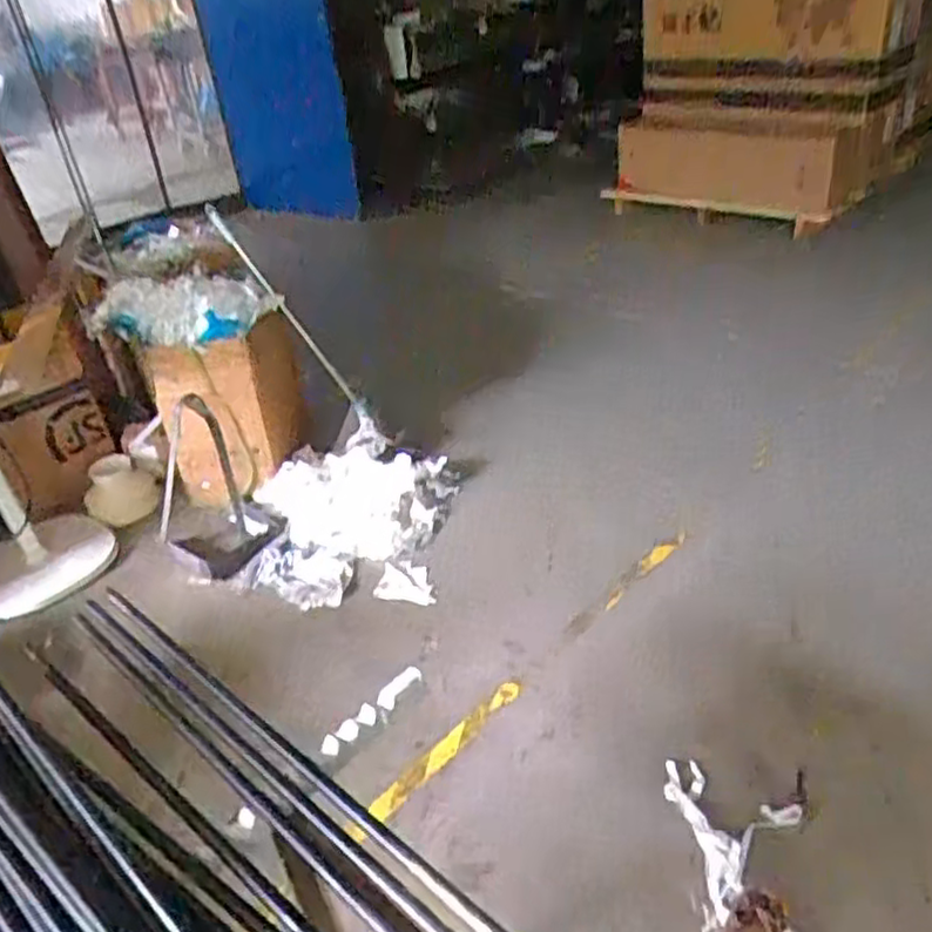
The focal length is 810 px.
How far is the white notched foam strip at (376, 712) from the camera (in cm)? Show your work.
Endpoints: (321, 753), (421, 672)
Real span ≈ 15.1 cm
Apparent span = √((421 − 321)² + (753 − 672)²) = 129 px
Depth = focal length × real span ÷ apparent span = 810 × 15.1 ÷ 129 = 94.8 cm
